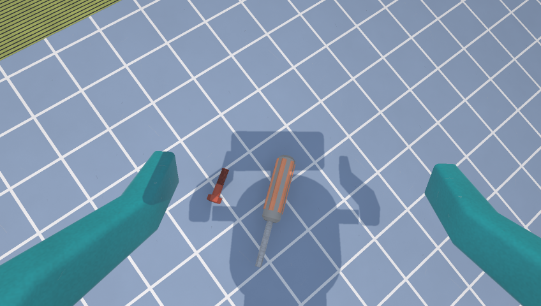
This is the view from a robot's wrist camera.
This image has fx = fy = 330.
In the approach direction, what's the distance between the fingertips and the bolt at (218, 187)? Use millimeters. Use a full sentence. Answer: Along the tool axis, the bolt at (218, 187) sits beyond the tool tip by 157 mm.
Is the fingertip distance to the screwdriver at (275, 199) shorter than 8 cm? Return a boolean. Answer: False
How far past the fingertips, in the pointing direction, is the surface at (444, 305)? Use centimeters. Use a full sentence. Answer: Measured along the approach axis, the fingertips are short of the surface at (444, 305) by 11.1 cm.
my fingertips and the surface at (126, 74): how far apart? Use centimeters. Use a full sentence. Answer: The separation between the fingertips and the surface at (126, 74) measures 29.8 cm.
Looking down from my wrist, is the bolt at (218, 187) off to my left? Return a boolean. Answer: True
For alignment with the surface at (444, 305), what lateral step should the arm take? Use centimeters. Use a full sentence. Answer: The horizontal offset in the image from the tool tip to the surface at (444, 305) is 16.6 cm to the right.
